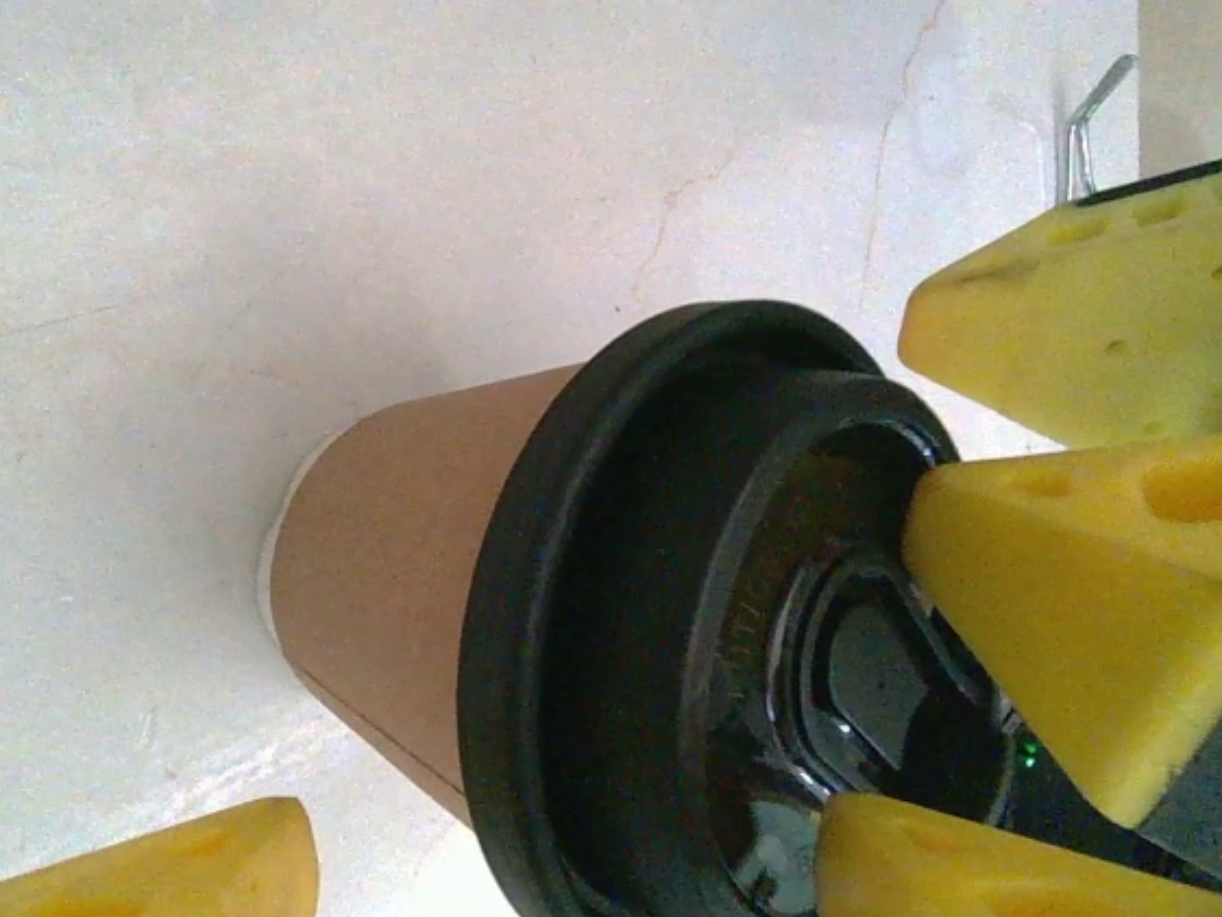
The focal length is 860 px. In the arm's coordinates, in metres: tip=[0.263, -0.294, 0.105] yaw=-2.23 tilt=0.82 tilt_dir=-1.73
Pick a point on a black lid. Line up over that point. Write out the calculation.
Black lid: at (661, 654)
Where the gripper would land: (564, 840)
Error right in the picture ≈ -0.001 m
Error up in the picture ≈ 0.023 m
Picture right, in the arm's axes = (cos(yaw), sin(yaw)) = (cos(-2.23), sin(-2.23)) = (-0.612, -0.790)
Picture up, in the arm's axes = (-sin(yaw), cos(yaw)) = (0.790, -0.612)
Move = error right × picture right + error up × picture up = -0.001 × (-0.612, -0.790) + 0.023 × (0.790, -0.612) = (0.019, -0.013) m
Target = tip + move = (0.263, -0.294) + (0.019, -0.013) = (0.282, -0.307) m
Length of the move = √(0.019² + (-0.013)²) = 0.023 m
Lined up before moving (within 0.02 m)? 0.023 ≥ 0.02, so no
